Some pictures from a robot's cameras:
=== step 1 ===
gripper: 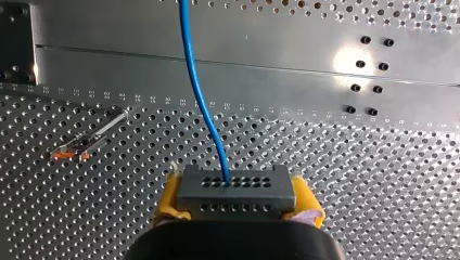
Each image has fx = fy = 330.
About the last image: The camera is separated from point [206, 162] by 46.6 cm.
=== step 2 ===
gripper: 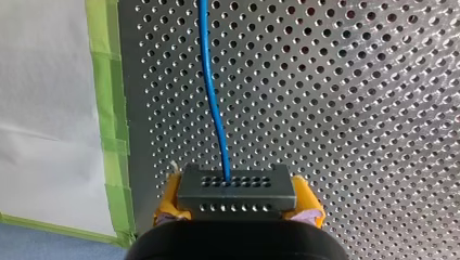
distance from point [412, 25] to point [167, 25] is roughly 26.0 cm
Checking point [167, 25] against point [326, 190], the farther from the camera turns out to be point [326, 190].
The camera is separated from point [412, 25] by 32.9 cm.
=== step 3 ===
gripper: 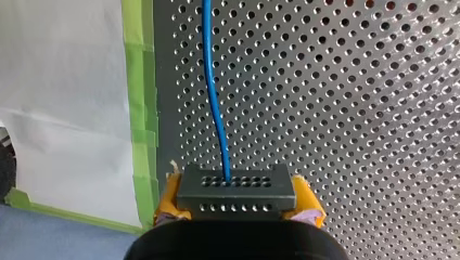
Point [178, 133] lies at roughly 47.1 cm from the camera.
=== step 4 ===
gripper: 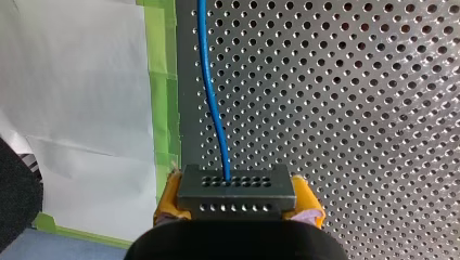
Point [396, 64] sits 36.2 cm from the camera.
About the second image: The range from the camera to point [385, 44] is 34.2 cm.
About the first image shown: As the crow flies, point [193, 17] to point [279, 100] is 15.2 cm.
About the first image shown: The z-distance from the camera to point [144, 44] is 41.5 cm.
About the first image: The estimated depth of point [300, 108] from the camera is 44.2 cm.
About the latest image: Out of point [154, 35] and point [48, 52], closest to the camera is point [154, 35].
